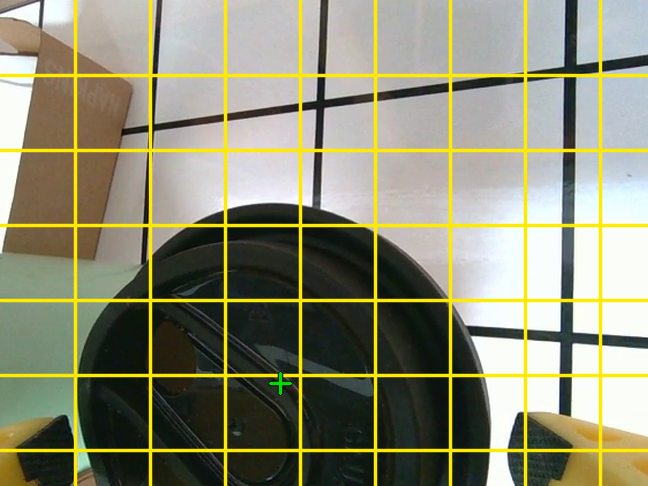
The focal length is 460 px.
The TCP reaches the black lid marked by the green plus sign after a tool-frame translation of 0.002 meters left, 0.018 meters up and 0.004 meters back.
